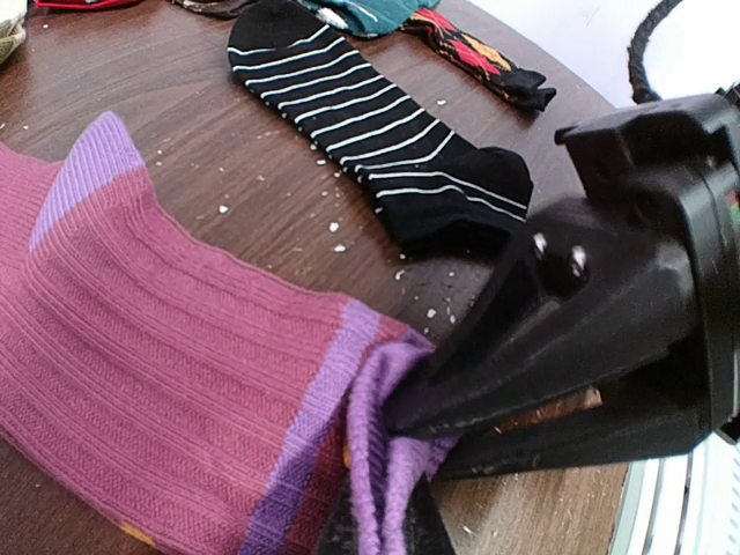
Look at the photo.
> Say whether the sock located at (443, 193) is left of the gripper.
Nope
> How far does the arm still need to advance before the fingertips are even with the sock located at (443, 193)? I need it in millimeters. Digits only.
102
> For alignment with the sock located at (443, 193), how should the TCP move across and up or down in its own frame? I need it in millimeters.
right 24, then up 56
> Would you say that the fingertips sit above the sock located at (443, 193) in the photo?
Nope
